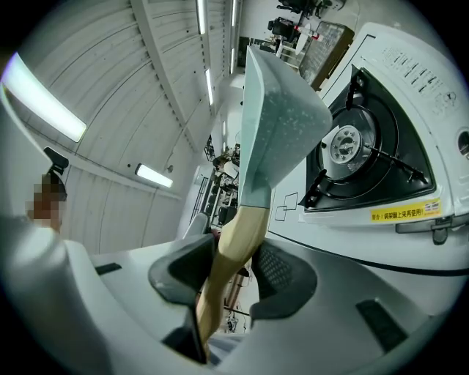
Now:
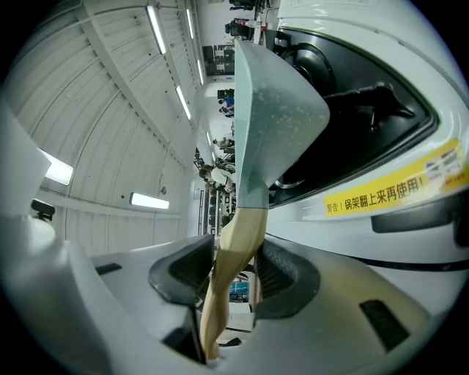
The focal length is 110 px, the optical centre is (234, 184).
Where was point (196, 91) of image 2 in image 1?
[223, 78]
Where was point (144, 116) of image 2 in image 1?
[168, 91]
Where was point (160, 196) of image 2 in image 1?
[165, 173]
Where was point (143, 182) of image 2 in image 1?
[153, 155]
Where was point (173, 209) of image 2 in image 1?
[174, 188]
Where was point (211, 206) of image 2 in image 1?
[211, 194]
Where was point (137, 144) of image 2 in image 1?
[154, 117]
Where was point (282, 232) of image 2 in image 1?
[295, 234]
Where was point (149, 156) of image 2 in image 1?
[164, 131]
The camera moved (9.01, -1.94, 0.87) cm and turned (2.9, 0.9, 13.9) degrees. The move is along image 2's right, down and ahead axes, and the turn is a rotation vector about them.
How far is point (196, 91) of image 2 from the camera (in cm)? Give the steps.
In image 1: (223, 78)
Lens distortion: too large to triangulate
Depth by eye ≈ 393.1 cm
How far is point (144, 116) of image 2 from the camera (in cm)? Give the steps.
In image 1: (168, 91)
Lens distortion: too large to triangulate
Depth by eye ≈ 172.6 cm
